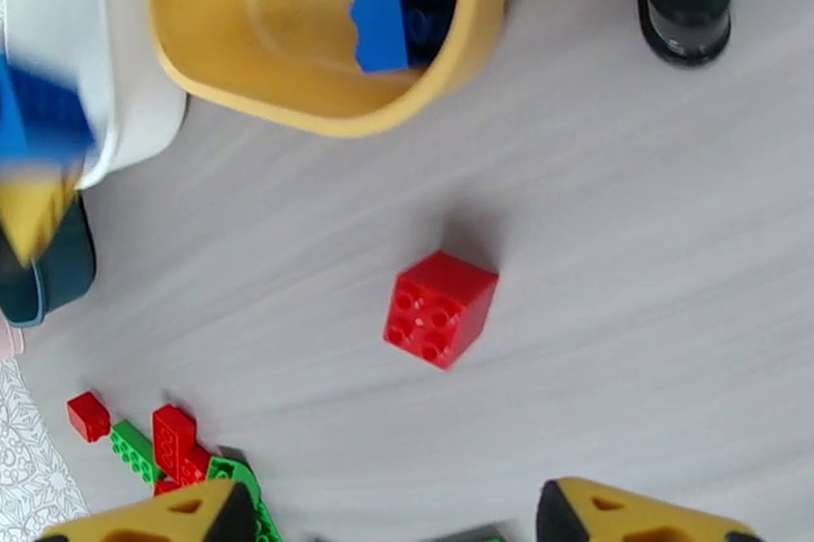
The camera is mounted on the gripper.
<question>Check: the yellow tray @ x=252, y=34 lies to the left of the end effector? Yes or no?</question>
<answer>Yes</answer>
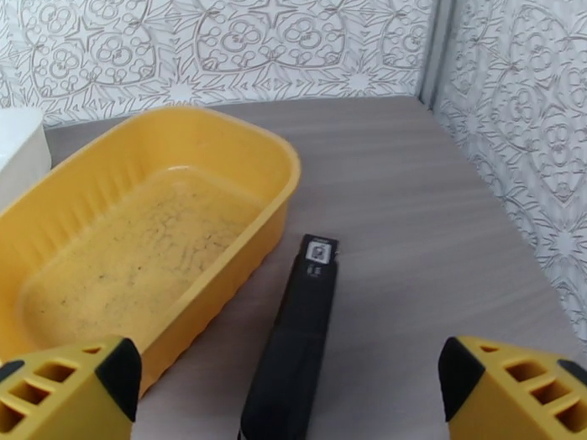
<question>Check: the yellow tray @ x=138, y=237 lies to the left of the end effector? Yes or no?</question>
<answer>Yes</answer>
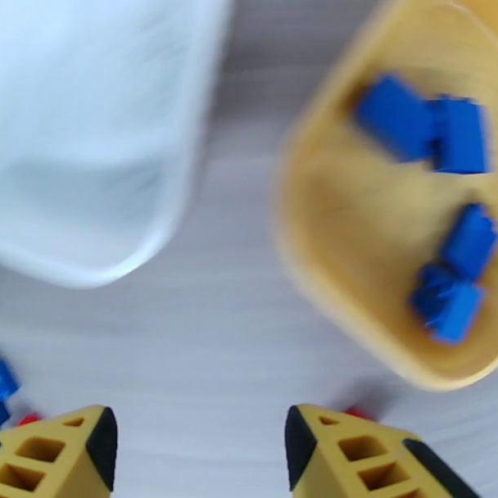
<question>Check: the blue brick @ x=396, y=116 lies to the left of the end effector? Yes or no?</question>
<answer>No</answer>
